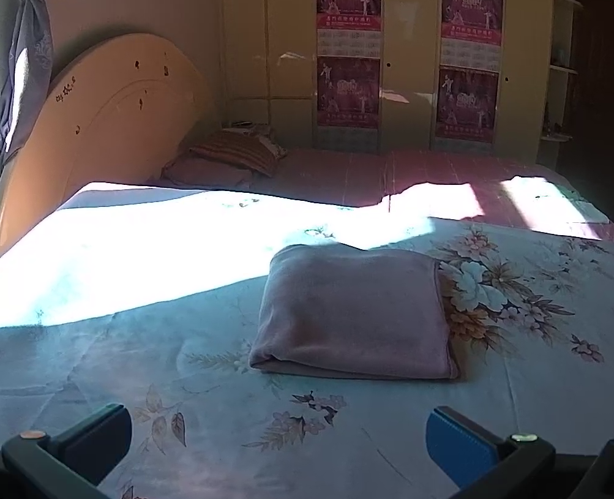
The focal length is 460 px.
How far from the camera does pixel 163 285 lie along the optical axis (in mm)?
662

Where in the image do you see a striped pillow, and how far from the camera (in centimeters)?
[237, 153], 203.8 centimeters

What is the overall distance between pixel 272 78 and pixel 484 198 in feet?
5.32

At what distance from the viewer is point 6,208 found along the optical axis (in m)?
0.98

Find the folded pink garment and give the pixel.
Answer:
(357, 312)

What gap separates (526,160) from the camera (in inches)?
109.83

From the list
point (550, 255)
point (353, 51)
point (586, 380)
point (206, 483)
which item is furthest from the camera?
point (353, 51)

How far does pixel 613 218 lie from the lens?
10.157 feet

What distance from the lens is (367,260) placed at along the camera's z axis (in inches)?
26.27

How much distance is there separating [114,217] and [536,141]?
2.78 metres

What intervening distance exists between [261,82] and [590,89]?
245.2 centimetres

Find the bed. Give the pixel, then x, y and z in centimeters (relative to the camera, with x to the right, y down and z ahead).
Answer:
[60, 376], at (-29.6, 14.7, 47.6)

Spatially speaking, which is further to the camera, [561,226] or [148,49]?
[148,49]

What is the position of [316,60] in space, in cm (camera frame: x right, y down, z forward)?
(7.1, -117.5, 266.7)

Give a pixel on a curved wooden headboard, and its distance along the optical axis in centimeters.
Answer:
(109,119), 144.9 centimeters

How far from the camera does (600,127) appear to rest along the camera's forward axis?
9.770ft

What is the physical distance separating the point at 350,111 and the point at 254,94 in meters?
0.61

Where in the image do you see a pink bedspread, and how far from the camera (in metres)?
(415,174), 1.974 metres

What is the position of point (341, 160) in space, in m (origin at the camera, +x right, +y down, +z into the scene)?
(0.176, -0.448, 2.272)

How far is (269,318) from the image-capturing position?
0.55m

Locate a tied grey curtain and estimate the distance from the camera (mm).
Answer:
(20, 21), 932 mm

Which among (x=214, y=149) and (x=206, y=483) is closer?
(x=206, y=483)

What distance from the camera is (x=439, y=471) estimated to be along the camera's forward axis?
15.09 inches
